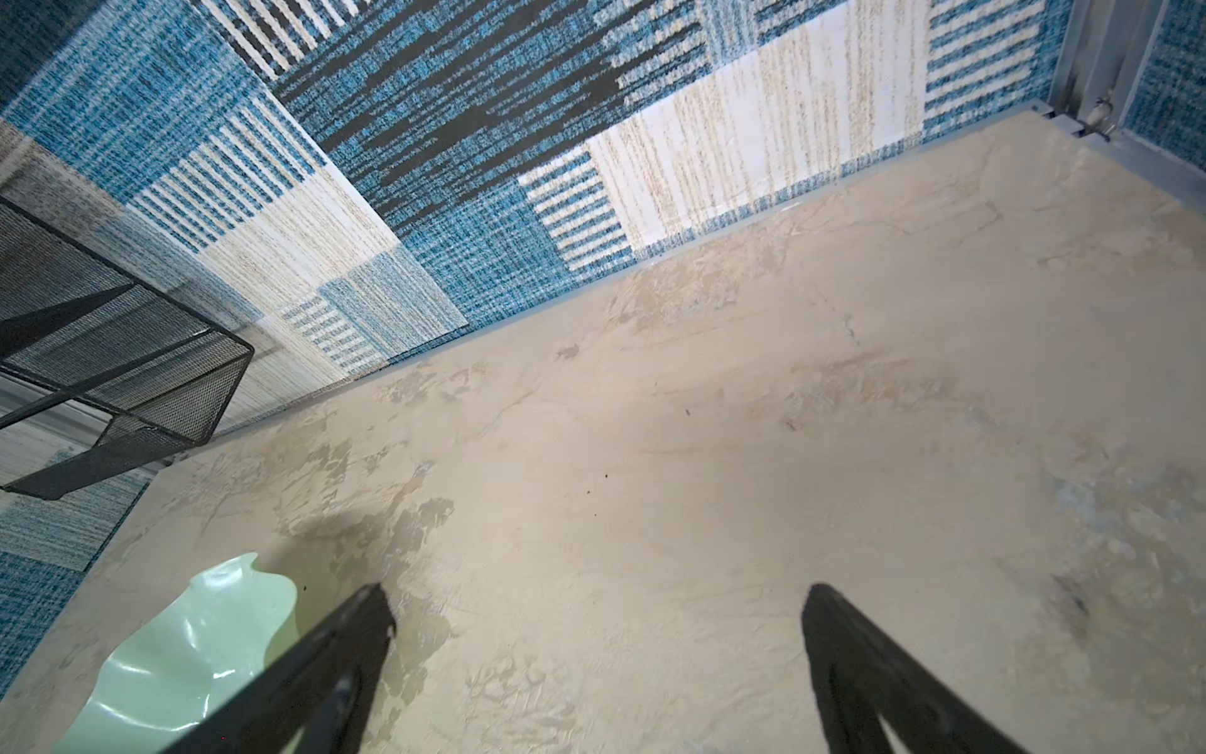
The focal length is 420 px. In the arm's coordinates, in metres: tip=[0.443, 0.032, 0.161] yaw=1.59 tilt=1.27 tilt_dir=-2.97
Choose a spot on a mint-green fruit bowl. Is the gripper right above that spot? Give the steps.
Mint-green fruit bowl: at (211, 642)
Going straight down, the gripper lands at: (737, 707)
Error right in the image ≈ -0.379 m
Error up in the image ≈ 0.058 m
Image right, in the arm's axes = (cos(yaw), sin(yaw)) = (cos(1.59), sin(1.59)) = (-0.019, 1.000)
Image up, in the arm's axes = (-sin(yaw), cos(yaw)) = (-1.000, -0.019)
Move = error right × image right + error up × image up = -0.379 × (-0.019, 1.000) + 0.058 × (-1.000, -0.019) = (-0.051, -0.380) m
Goal = tip + move = (0.443, 0.032) + (-0.051, -0.380) = (0.392, -0.348) m
Distance to move = √((-0.051)² + (-0.380)²) = 0.383 m
Lined up (within 0.02 m)? 0.383 ≥ 0.02, so no
